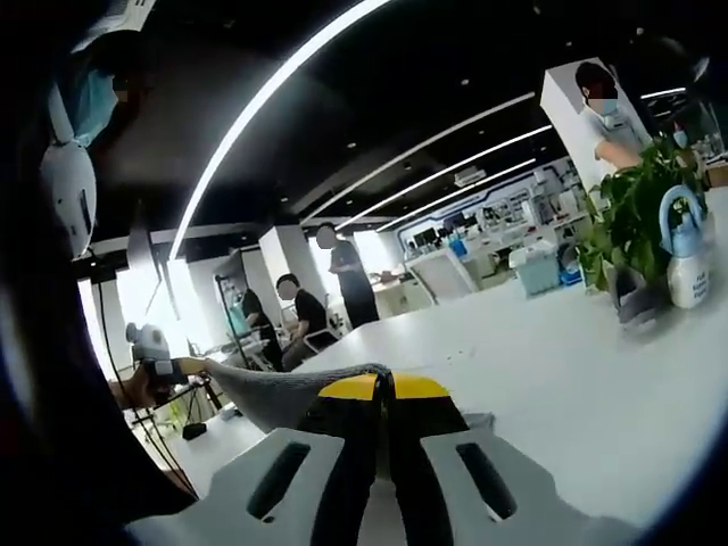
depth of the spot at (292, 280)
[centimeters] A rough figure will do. Close to 255 cm.
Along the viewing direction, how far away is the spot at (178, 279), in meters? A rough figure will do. Depth: 3.32 m.
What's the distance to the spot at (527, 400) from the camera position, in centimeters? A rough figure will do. Roughly 27 cm from the viewpoint.
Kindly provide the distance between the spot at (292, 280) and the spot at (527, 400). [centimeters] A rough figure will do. 256 cm or so.
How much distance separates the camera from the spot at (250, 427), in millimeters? Its depth is about 462 mm.
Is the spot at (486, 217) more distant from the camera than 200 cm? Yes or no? yes
